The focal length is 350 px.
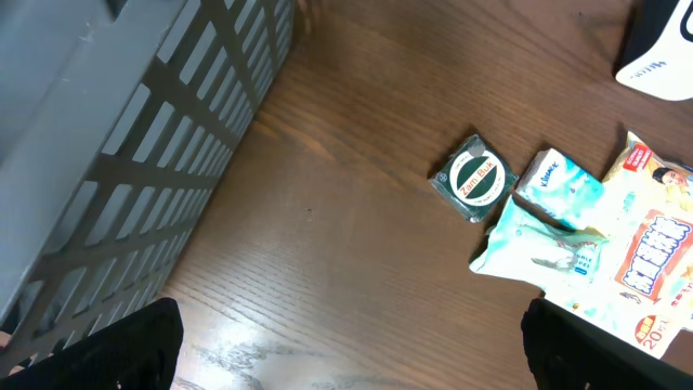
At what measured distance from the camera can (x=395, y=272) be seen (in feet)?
1.163

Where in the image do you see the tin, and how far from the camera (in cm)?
[474, 178], 34.2 cm

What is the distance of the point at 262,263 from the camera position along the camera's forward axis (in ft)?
1.125

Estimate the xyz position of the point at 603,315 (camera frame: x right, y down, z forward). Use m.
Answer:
(0.254, 0.120, 0.348)

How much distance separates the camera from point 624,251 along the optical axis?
0.348 metres

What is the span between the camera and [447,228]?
1.186 ft

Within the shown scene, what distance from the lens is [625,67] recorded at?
0.364m

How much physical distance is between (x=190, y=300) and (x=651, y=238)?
1.499ft

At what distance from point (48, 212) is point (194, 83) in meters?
0.075

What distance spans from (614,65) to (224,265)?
47.0 cm

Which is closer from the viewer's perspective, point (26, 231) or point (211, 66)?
point (26, 231)

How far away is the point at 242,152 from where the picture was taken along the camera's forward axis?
346mm

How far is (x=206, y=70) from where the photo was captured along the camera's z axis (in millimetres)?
152

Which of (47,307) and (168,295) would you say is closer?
(47,307)

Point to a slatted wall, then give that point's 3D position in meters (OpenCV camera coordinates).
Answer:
(108, 141), at (-0.073, -0.017, 0.106)

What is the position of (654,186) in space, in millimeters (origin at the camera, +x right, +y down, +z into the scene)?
(299, -8, 341)

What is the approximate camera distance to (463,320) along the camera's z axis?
359 millimetres

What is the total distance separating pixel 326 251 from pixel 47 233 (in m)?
0.265
